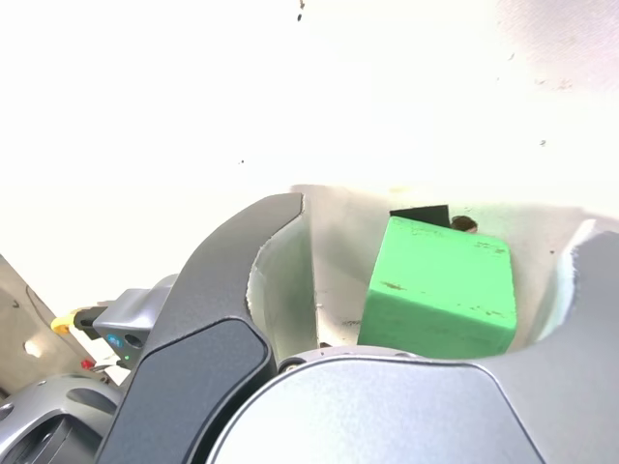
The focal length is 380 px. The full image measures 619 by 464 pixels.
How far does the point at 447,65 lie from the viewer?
10.3 cm

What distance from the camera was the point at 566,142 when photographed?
10.4 centimetres

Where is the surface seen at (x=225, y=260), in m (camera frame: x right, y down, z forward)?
(-0.019, 0.006, 0.087)

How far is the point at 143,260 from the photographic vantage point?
0.680ft

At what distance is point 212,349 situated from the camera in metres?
0.068

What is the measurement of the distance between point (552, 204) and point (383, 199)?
5.2cm

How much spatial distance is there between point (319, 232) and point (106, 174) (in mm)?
106

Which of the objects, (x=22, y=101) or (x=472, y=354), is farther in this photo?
(x=22, y=101)

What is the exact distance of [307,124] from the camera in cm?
12.8

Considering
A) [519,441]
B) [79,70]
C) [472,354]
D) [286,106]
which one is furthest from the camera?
[79,70]

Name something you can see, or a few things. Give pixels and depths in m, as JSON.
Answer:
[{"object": "green cube", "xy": [443, 290], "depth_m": 0.107}]

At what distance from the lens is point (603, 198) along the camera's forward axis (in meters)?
0.109

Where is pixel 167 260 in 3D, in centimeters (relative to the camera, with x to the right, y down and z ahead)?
(-7.3, 1.5, 19.9)

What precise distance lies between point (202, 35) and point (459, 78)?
3.22 inches

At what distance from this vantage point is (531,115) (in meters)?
0.103

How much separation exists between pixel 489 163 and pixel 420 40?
0.042 m

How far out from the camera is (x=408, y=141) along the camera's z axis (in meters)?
0.120

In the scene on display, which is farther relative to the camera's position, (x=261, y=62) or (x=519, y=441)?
(x=261, y=62)
